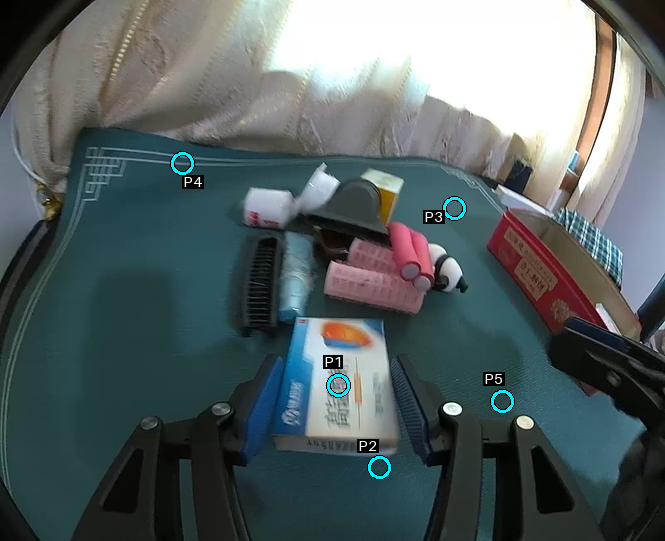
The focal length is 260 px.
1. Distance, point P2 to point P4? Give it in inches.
17.6 in
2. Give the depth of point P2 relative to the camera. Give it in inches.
Depth: 4.5 in.
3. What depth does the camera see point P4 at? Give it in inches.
Around 12.3 in.
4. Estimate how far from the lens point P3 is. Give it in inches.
Somewhere near 13.8 in.
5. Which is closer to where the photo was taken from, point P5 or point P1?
Point P1, by the look of it.
